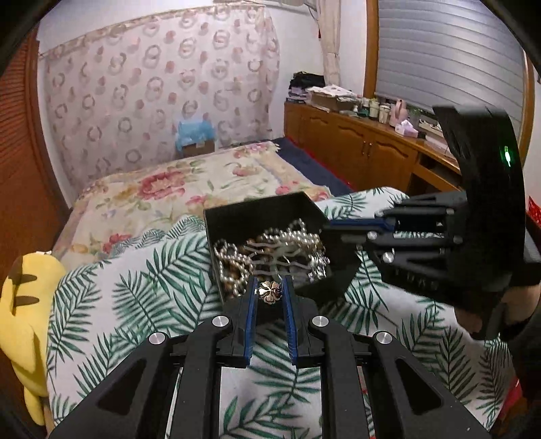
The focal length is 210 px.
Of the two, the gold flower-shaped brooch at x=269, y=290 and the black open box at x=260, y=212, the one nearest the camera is the gold flower-shaped brooch.
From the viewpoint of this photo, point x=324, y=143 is 66.2 in away.
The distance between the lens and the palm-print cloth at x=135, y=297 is 7.8 in.
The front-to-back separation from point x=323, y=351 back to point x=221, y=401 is 2.4 in.
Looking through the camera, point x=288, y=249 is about 9.1 in away.
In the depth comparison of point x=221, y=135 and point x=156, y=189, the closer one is point x=156, y=189.
